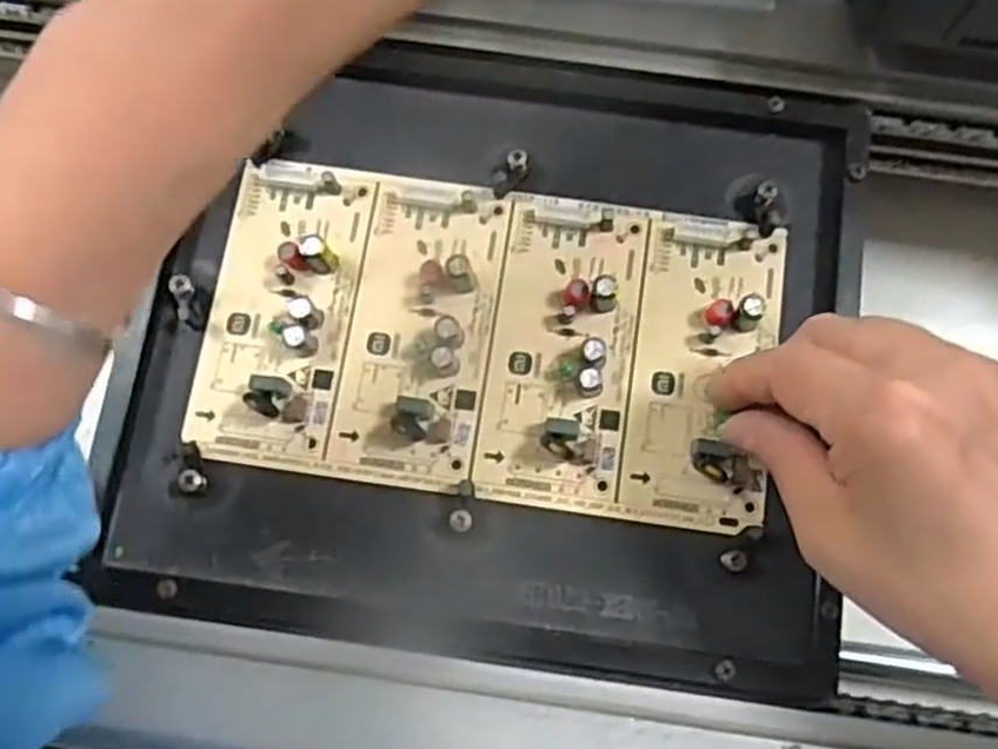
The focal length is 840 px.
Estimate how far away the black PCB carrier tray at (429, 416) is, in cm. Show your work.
Endpoints: (97, 494), (840, 598)
Real size ≈ 29.4 cm
Size in the image = √((840 − 97)² + (598 − 494)²) = 750 px
Distance from the camera = focal length × real size / size in the image = 840 × 29.4 / 750 = 32.9 cm
